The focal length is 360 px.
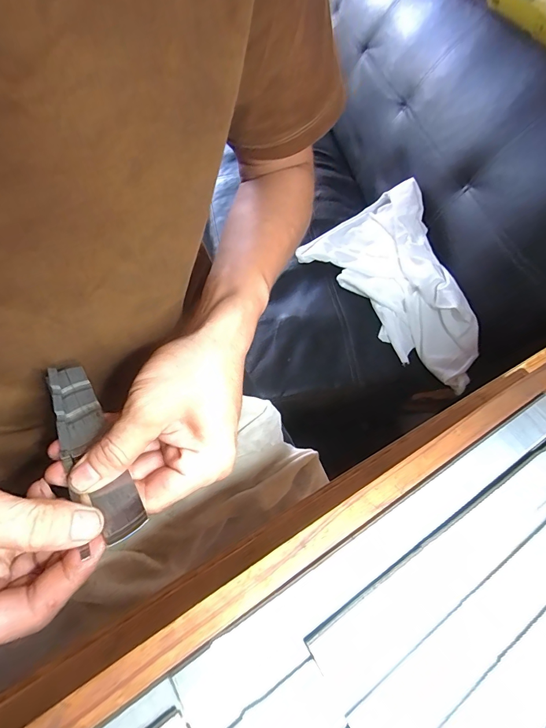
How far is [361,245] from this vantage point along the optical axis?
892mm

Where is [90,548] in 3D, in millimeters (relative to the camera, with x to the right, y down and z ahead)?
(-98, 99, 194)

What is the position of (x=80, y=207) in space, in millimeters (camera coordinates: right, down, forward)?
(-114, -93, 214)

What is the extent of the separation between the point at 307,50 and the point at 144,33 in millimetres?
131

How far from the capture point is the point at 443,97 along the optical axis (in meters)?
0.883

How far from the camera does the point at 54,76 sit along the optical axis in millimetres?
165

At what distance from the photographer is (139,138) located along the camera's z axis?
0.207m

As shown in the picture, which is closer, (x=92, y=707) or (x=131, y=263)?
(x=92, y=707)

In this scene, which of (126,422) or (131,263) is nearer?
(126,422)

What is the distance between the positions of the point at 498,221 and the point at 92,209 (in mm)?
725

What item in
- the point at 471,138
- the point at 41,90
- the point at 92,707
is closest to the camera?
the point at 92,707

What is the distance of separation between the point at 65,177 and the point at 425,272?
69.2 cm

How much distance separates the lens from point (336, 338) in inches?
29.80

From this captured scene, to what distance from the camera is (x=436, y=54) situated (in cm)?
93.1

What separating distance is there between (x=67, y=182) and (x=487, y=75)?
990mm

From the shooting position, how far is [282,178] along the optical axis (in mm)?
344

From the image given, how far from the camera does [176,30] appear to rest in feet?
0.600

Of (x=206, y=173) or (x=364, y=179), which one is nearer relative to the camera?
(x=206, y=173)

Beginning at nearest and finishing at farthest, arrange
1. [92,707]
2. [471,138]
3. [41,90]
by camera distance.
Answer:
1. [92,707]
2. [41,90]
3. [471,138]

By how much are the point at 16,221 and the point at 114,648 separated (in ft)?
0.725

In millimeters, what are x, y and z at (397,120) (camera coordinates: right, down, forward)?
(346, -679, 1006)

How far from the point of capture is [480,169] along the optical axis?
0.772 metres

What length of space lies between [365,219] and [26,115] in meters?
0.905
